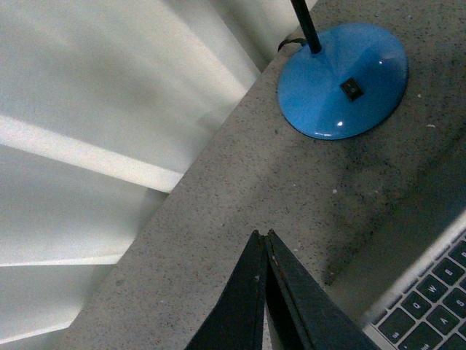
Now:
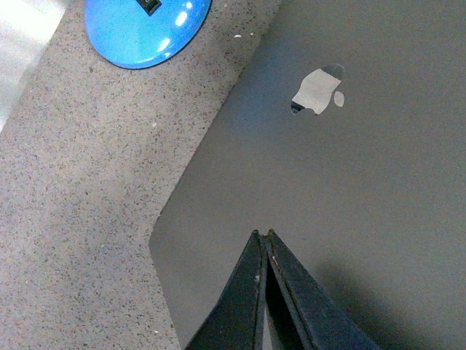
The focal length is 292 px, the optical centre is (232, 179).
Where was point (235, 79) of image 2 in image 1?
[424, 166]
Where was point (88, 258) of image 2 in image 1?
hidden
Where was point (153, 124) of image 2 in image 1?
[334, 190]
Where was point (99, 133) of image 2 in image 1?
[278, 188]
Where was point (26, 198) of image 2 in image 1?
[204, 229]
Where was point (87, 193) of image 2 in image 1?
hidden
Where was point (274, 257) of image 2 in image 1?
on the gripper
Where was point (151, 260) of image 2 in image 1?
hidden
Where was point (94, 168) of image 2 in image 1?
[271, 217]
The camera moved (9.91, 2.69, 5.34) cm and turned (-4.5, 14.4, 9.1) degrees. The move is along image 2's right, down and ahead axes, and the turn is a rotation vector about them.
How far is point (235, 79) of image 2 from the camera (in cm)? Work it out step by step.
In image 1: (424, 166)
Lens distortion: small
Without the rotation = (424, 166) rotated by (4.5, -14.4, -9.1) degrees = (328, 124)
Disparity in x = 328 - 235 = 93 px
Pixels from centre = 328 - 232 = 96 px
Depth = (focal length × move right - pixels from centre × move ahead) / disparity = (292 × 9.91 - 96 × 5.34) / 93 = (2893.72 - 512.64) / 93 = 2381.08 / 93 = 25.6 cm
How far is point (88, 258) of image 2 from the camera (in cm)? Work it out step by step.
In image 1: hidden, so can't triangulate
Depth by eye ≈ 27.1 cm
